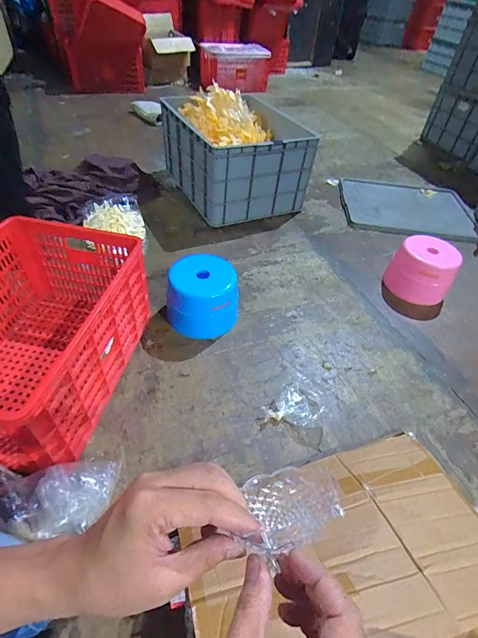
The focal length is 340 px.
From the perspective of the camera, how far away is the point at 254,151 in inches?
58.97

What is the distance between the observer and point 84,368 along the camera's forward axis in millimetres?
825

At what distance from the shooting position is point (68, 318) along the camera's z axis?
118.1 centimetres

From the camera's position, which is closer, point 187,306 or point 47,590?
point 47,590

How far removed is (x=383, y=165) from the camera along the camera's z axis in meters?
2.398

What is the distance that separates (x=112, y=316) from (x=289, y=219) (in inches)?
45.71

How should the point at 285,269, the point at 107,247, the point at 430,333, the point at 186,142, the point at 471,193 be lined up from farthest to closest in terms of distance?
the point at 471,193, the point at 186,142, the point at 285,269, the point at 430,333, the point at 107,247

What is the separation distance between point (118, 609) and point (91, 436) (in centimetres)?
75.9

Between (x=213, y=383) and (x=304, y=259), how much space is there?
0.766m

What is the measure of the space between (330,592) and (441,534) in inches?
26.21

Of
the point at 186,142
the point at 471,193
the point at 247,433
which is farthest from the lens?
the point at 471,193

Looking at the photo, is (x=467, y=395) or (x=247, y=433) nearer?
(x=247, y=433)

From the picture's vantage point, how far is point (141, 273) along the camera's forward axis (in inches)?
42.30

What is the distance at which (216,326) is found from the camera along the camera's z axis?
3.771 feet

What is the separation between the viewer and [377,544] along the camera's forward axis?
2.170ft

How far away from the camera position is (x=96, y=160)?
1744 millimetres

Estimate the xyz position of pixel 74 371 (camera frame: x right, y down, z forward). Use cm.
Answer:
(-37.5, 11.9, 78.6)

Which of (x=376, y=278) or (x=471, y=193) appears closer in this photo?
(x=376, y=278)

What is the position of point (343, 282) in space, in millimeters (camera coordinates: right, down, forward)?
(438, -152, 1451)

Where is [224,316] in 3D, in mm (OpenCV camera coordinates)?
(-48, -9, 1151)

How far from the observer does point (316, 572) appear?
22.2cm

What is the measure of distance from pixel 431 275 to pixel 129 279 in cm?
107.6

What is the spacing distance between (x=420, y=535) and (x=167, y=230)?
1437mm
